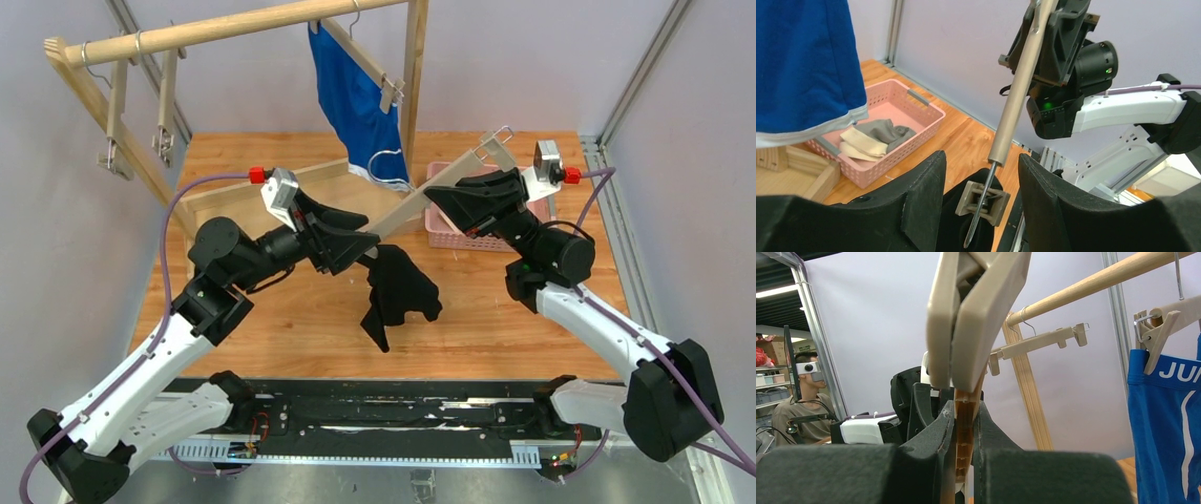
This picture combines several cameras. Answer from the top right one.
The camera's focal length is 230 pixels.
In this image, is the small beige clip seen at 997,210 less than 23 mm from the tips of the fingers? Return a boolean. False
